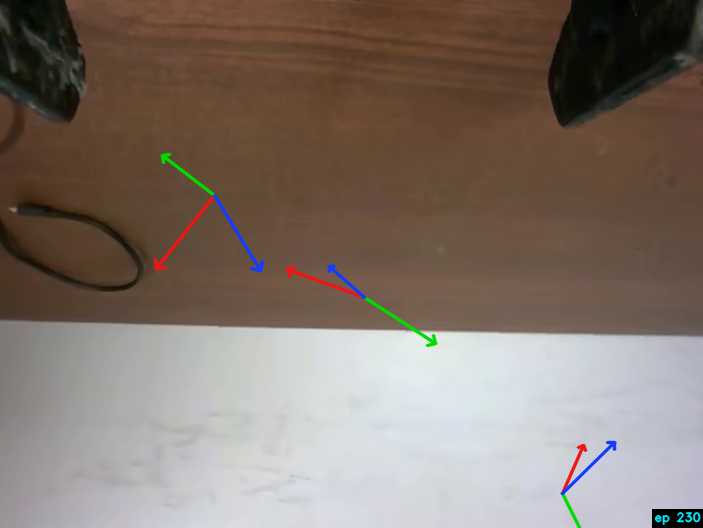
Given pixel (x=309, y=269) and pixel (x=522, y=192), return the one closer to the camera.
pixel (x=522, y=192)
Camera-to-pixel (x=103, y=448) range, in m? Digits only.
0.519
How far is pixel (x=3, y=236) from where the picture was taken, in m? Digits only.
0.416
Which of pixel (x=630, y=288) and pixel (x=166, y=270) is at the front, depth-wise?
pixel (x=166, y=270)
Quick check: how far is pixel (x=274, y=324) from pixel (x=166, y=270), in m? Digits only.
0.175
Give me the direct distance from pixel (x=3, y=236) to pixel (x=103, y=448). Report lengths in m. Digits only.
0.260
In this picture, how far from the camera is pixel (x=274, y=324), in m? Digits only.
0.614
